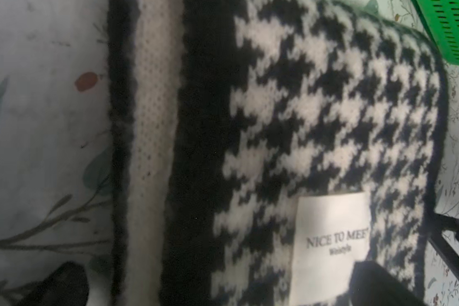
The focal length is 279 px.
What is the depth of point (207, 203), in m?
0.081
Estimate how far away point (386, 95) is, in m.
0.132
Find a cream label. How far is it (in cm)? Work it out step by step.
Pixel: (330, 247)
Endpoints: (328, 300), (335, 195)
Span in the image = √((335 − 328)² + (300 − 195)²) = 105 px
Real span ≈ 4.4 cm
Depth = focal length × real span / span in the image = 279 × 4.4 / 105 = 11.7 cm
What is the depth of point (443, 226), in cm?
20.9
